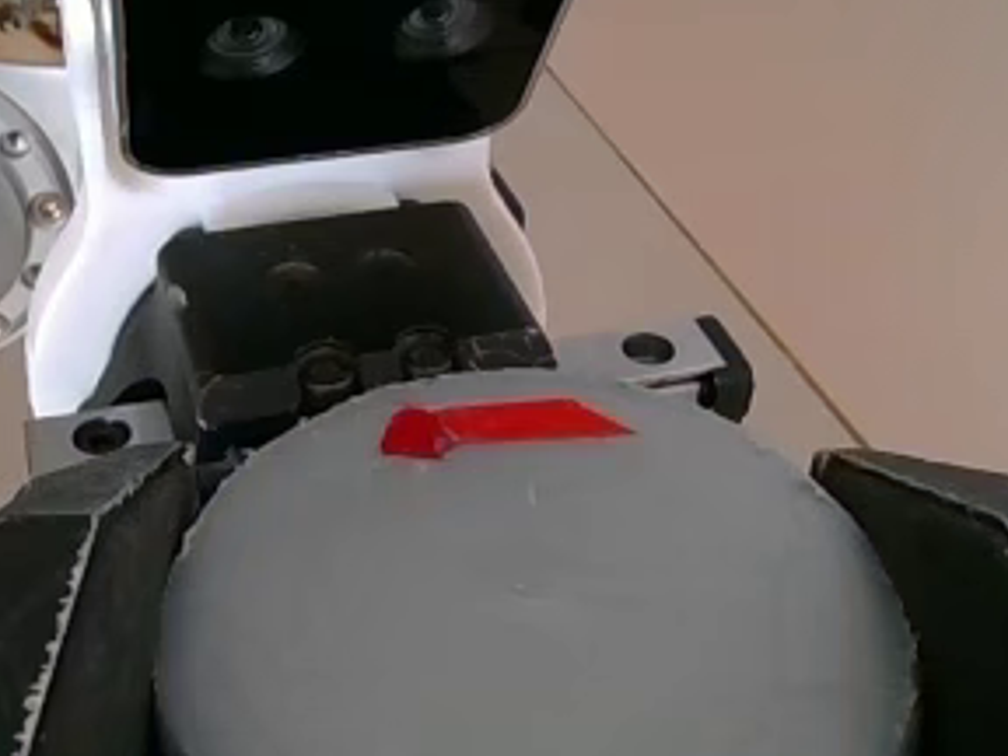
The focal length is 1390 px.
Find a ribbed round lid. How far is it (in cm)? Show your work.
Location: (540, 719)
Opposite edges: (162, 705), (911, 705)
Size in pixels = 911 - 162 = 749 px
Actual size ~ 4.3 cm
Depth = focal length * actual size / size in pixels = 1390 * 4.3 / 749 = 8.0 cm
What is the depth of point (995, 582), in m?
0.08
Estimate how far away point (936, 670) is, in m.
0.08
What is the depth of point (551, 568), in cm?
8.7
